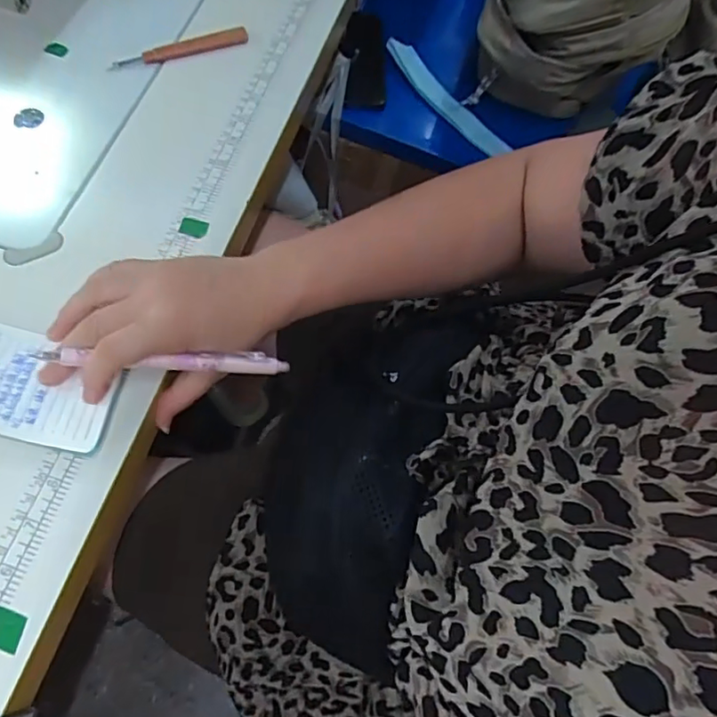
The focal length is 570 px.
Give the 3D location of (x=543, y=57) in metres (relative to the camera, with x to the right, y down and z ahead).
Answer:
(0.188, -0.314, 0.624)

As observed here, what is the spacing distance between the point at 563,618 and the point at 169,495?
384 mm

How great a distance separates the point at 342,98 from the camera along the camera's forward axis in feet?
2.204

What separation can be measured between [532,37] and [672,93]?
0.329m

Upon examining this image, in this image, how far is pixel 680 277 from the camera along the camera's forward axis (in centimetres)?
25.9

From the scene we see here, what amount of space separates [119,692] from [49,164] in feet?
2.874

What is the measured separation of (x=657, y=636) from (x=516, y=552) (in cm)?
6.3

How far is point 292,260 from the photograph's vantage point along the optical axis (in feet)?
1.184

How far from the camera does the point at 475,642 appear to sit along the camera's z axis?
0.247 meters

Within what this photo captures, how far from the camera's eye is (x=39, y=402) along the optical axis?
0.321 metres

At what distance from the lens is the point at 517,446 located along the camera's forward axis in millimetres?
286

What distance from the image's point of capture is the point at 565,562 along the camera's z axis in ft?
0.786

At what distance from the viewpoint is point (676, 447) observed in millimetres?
232

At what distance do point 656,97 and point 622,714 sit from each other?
301mm

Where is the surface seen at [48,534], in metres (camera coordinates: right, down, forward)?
(-0.177, 0.100, 0.299)

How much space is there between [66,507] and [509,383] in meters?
0.271

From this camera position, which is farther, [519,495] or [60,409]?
[60,409]

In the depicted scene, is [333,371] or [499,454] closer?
[499,454]

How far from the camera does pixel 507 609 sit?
0.244 m

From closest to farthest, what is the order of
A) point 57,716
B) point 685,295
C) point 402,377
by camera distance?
1. point 685,295
2. point 402,377
3. point 57,716

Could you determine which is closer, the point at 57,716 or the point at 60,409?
the point at 60,409

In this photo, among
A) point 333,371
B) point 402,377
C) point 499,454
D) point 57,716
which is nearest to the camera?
point 499,454

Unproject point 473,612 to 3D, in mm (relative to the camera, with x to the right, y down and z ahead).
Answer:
(48, 111, 253)
